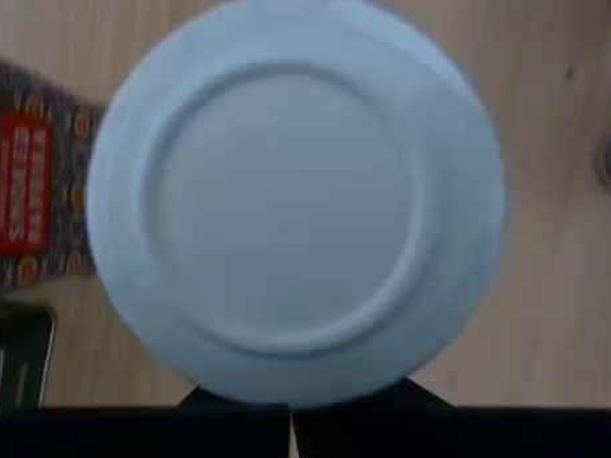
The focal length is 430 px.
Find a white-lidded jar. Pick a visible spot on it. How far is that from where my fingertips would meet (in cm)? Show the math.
Where the fingertips would meet: pixel (288, 317), depth ≈ 11.0 cm
White-lidded jar: pixel (294, 199), depth ≈ 6.4 cm
Ahead = object depth - fingertip depth = 6.4 - 11.0 = -4.6 cm
Right of the fingertips ≈ -0.3 cm
Down from the fingertips ≈ -2.5 cm
Straight-line distance = √(ahead² + right² + down²) = √((-4.6)² + (-0.3)² + (-2.5)²) = 5.2 cm
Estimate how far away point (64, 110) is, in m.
0.14
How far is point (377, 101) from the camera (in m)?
0.06
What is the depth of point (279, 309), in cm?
6.4
